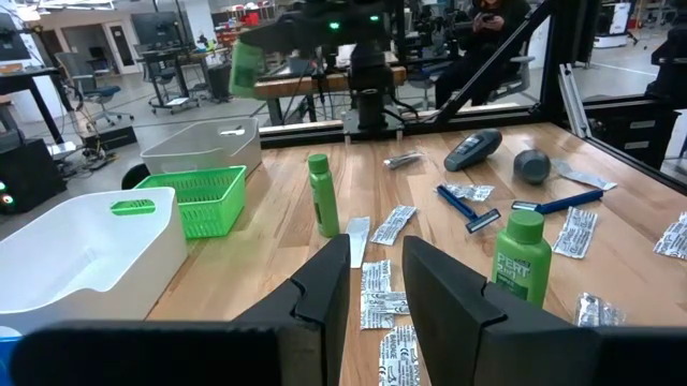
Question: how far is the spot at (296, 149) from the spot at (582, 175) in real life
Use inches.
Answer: ~19.6 in

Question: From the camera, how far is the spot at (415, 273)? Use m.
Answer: ~0.090 m

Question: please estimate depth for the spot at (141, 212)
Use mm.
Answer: ~419 mm

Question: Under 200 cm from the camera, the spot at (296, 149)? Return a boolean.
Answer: true

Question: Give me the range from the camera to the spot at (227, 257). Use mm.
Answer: ~410 mm

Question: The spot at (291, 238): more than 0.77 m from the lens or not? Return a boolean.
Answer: false

